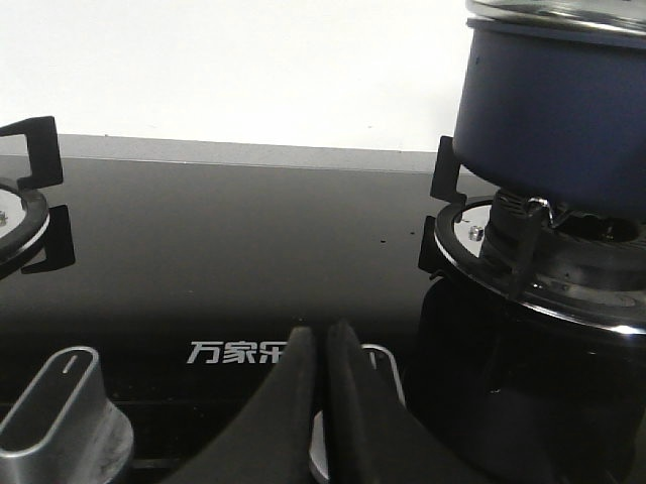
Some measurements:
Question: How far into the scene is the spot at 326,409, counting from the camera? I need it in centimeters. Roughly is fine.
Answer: Looks like 10 centimeters.

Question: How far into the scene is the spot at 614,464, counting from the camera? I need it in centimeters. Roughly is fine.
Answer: Looks like 20 centimeters.

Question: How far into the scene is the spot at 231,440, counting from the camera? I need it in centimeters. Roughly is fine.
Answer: Looks like 7 centimeters.

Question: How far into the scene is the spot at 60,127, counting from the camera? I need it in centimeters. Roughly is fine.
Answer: Looks like 54 centimeters.

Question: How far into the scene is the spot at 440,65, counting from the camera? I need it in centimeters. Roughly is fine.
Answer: Looks like 54 centimeters.

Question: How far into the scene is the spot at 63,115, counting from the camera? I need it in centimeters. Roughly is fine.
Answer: Looks like 53 centimeters.

